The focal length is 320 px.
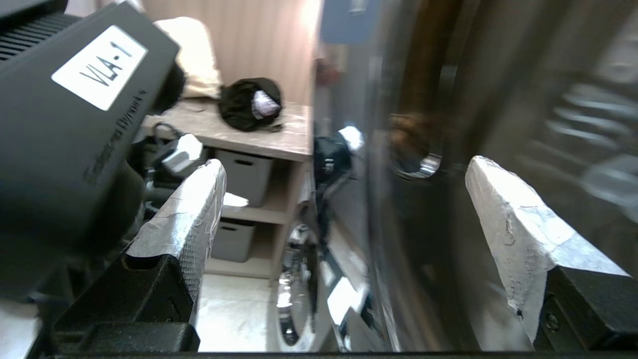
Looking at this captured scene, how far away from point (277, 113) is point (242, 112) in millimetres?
136

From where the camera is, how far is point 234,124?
50.52 inches

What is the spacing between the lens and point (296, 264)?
1.20 meters

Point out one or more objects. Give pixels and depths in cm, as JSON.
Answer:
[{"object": "counter", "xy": [259, 134], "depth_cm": 131.2}]

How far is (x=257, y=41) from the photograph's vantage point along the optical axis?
1.48 m

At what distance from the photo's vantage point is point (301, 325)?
1.05m

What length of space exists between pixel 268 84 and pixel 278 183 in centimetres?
61.6

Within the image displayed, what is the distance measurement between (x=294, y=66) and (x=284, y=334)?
3.853 ft

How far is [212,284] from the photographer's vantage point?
5.827ft

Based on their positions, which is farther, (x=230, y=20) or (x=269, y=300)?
(x=269, y=300)

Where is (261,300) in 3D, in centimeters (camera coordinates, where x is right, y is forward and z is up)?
(-32.0, 175.3, -66.0)

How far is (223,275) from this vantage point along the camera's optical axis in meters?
1.84

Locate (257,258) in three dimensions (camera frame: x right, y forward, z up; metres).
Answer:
(-0.377, 1.935, -0.474)

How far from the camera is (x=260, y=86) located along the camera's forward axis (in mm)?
1270

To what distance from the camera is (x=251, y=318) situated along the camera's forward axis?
1662 millimetres

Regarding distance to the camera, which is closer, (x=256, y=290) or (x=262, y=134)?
(x=262, y=134)

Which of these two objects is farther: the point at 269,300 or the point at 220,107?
the point at 269,300

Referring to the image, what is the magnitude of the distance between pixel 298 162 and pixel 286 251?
39.6 centimetres
